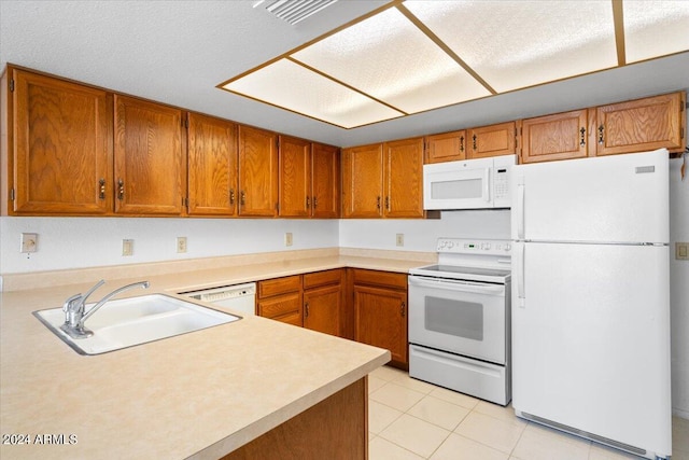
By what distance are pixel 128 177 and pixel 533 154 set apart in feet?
9.04

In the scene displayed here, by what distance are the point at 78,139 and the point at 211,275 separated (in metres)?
1.18

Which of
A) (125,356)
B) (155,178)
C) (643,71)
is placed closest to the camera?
(125,356)

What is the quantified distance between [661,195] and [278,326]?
2.05m

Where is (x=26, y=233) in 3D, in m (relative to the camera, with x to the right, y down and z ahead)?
(-1.88, 0.02, 2.10)

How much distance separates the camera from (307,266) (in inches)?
124

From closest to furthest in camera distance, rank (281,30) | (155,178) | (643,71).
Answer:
(281,30) < (643,71) < (155,178)

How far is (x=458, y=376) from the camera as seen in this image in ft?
8.67

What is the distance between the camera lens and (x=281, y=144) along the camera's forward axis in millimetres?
3207

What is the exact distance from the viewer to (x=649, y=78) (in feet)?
6.38

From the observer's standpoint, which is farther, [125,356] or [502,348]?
[502,348]

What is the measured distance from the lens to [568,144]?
2426 mm

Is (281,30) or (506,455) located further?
(506,455)

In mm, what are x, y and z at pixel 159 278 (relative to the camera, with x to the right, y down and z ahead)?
(-1314, 345, 2523)

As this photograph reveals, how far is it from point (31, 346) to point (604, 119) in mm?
3106

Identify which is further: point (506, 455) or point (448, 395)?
point (448, 395)

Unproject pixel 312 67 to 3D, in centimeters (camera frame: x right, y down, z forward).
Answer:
(-17, -88, 192)

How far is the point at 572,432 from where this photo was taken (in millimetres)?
2127

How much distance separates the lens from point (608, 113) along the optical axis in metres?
2.28

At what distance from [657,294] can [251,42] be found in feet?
7.85

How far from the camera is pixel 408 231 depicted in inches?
142

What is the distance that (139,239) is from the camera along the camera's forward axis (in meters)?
2.57

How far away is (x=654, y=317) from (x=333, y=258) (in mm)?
2715
